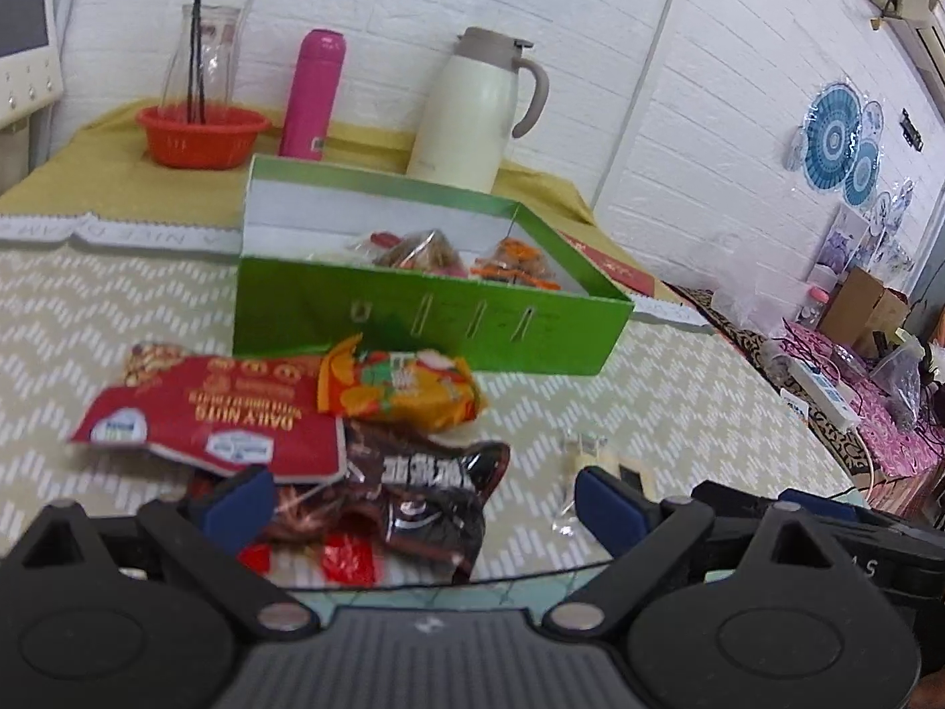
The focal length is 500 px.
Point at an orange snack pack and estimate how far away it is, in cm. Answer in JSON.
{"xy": [401, 391], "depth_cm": 26.8}
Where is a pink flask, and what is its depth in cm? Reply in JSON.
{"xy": [314, 96], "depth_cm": 59.6}
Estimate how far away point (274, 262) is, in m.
0.255
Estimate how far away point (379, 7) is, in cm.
61.4
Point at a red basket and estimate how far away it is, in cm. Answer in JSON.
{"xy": [202, 136], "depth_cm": 50.4}
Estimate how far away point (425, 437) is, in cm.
26.9
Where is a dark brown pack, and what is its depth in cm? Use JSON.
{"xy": [425, 501], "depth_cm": 21.1}
